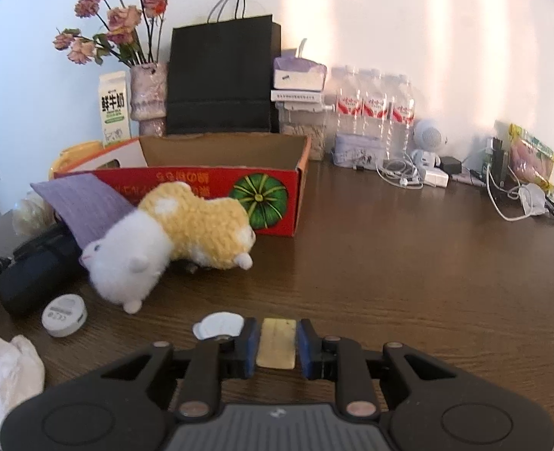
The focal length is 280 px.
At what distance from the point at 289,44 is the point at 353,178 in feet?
1.302

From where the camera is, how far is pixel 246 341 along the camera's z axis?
3.78 inches

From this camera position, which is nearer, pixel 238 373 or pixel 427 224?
pixel 238 373

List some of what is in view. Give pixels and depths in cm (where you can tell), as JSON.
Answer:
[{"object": "small round tin", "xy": [64, 314], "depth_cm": 16.3}, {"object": "small flat tan block", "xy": [277, 342]}, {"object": "purple cloth", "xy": [83, 204], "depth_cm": 22.3}, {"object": "stuffed toy", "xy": [171, 237], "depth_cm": 20.7}]

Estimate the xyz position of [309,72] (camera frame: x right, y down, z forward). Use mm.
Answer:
(65, -310, 513)

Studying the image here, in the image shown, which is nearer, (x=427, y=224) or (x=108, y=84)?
(x=427, y=224)

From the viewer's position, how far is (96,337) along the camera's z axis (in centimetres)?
16.2

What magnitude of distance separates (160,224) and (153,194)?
0.120 ft

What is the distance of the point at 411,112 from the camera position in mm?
578

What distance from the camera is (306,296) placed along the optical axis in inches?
8.46

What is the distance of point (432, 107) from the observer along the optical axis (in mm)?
599

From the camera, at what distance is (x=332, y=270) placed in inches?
9.75

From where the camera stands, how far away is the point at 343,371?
70mm

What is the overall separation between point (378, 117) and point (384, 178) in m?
0.177

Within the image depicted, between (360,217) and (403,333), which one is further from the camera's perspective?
(360,217)

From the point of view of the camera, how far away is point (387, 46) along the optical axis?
55.9cm

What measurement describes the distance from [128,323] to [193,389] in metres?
0.150

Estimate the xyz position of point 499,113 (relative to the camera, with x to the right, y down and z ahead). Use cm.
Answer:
(59.2, -32.6, 54.7)
